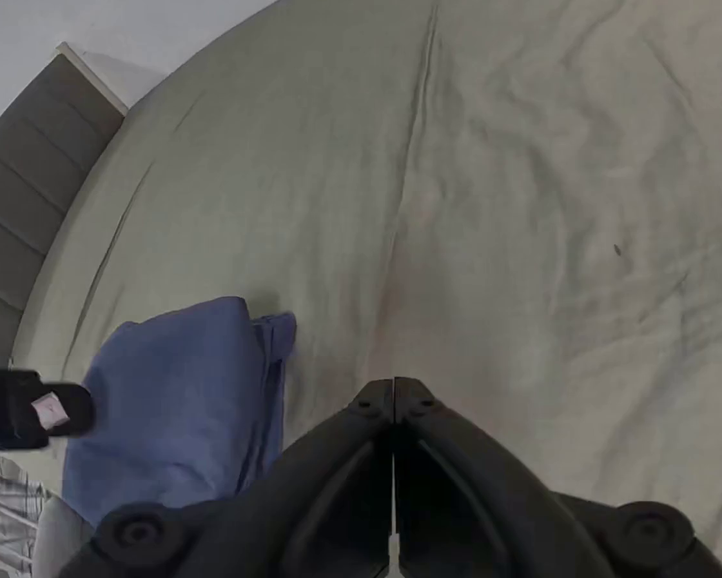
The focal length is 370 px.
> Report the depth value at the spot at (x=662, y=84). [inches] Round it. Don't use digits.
Seven inches
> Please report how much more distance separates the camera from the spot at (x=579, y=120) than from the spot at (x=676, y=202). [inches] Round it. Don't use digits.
Two inches
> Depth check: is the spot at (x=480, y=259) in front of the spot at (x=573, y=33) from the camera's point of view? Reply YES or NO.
YES
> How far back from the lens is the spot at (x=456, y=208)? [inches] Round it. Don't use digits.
Nine inches
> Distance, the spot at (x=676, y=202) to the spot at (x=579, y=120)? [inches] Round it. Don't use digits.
Four inches
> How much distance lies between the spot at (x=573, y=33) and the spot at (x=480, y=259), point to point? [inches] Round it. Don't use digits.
Ten inches
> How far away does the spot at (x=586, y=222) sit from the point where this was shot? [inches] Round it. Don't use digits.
Seven inches
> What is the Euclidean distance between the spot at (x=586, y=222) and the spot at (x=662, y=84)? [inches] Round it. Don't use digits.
Six inches
